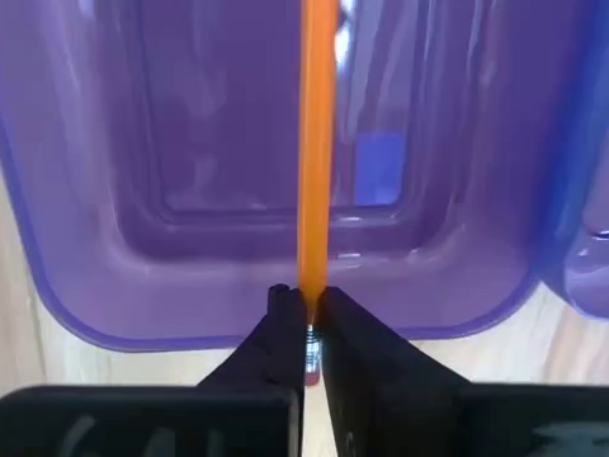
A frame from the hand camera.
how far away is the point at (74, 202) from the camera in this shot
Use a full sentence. Relative to the camera, the point at (74, 202) sits at a depth of 0.125 m.
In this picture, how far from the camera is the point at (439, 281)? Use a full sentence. The image puts the point at (439, 281) at a depth of 0.142 m.
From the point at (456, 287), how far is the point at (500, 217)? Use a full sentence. The distance from the point at (456, 287) to the point at (500, 217) is 0.027 m.
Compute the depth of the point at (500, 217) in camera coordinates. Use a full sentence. From the lens, the point at (500, 217) is about 0.139 m away.
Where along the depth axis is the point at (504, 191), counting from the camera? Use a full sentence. In camera coordinates, the point at (504, 191) has a depth of 0.137 m.
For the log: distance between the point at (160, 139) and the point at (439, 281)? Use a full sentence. The direct distance between the point at (160, 139) and the point at (439, 281) works out to 0.103 m.
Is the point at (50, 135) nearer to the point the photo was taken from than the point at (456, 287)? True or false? true
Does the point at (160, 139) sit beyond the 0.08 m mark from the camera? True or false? true
